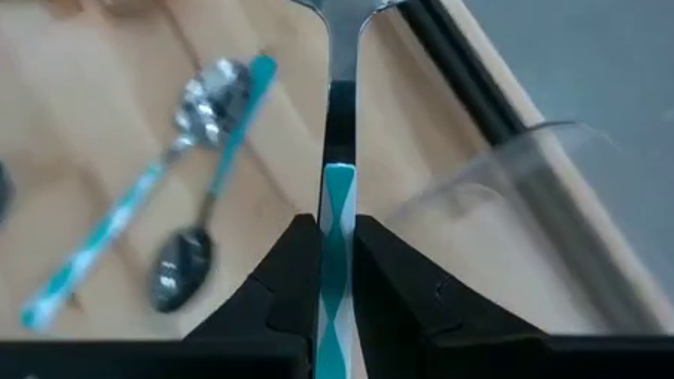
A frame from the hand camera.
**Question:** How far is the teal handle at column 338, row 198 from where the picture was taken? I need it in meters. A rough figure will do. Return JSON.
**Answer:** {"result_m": 0.10}

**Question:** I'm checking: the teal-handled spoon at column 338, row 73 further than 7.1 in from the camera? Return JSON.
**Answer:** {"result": false}

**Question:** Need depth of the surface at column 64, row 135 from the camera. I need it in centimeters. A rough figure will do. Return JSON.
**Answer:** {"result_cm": 30}

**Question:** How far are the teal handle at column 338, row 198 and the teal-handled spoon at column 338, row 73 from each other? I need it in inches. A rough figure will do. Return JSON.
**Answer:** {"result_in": 1}

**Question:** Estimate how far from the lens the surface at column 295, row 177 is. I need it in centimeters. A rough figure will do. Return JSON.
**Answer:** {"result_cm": 31}

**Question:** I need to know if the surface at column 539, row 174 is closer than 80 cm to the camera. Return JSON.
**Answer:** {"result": true}

